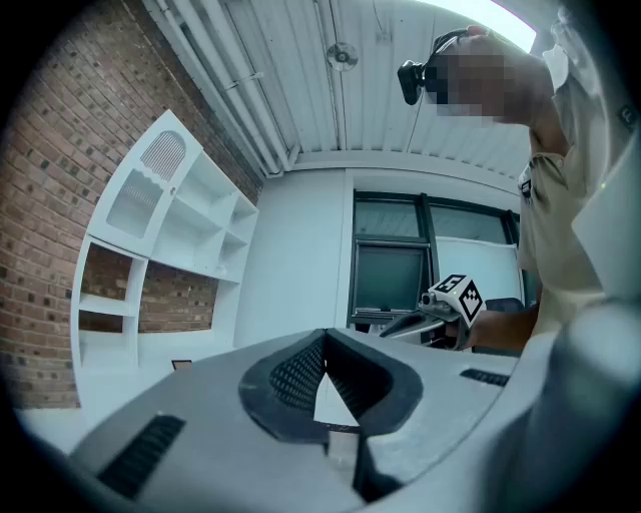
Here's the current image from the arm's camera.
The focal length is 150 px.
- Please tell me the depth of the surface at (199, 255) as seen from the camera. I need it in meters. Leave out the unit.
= 0.89
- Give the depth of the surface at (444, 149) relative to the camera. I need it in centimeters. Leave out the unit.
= 134
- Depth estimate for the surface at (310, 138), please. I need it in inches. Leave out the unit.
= 61
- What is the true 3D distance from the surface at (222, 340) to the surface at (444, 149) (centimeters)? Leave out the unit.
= 307
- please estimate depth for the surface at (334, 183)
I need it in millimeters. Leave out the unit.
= 1657
